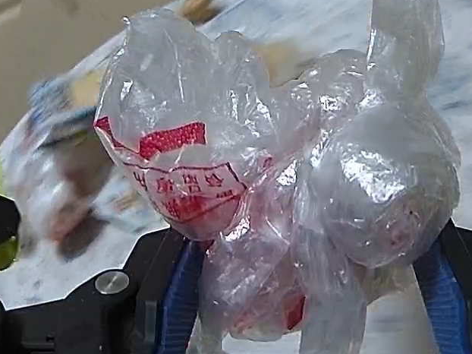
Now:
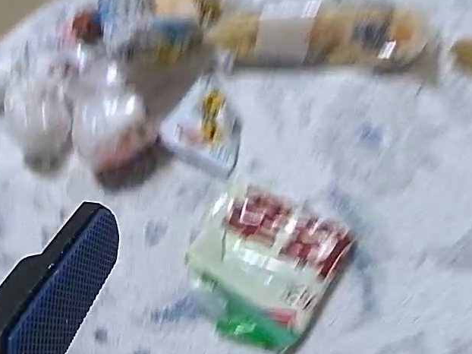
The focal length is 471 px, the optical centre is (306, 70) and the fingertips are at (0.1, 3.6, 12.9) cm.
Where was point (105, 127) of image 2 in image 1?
[43, 210]
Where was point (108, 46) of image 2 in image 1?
[39, 144]
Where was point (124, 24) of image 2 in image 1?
[44, 123]
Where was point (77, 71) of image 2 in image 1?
[35, 167]
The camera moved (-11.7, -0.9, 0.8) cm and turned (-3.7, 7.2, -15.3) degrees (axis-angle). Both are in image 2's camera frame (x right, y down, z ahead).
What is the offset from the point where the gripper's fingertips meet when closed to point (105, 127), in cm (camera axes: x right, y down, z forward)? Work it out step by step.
Match in image 1: (43, 210)
Lens distortion: too large to triangulate
Estimated depth ≈ 24.5 cm
Right of the camera ≈ -11.3 cm
Down from the camera ≈ 3.2 cm
From the fingertips = (right, down, depth) − fingertips = (-11.3, 3.2, 24.5) − (0.1, 3.6, 12.9) = (-11.4, -0.4, 11.6) cm
Between the fingers? no
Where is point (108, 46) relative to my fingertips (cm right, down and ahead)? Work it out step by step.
Match in image 1: (39, 144)
Lens distortion: too large to triangulate
Estimated depth ≈ 26.1 cm
Right of the camera ≈ -11.8 cm
Down from the camera ≈ -1.4 cm
From the fingertips = (right, down, depth) − fingertips = (-11.8, -1.4, 26.1) − (0.1, 3.6, 12.9) = (-11.9, -5.0, 13.2) cm
Between the fingers? no
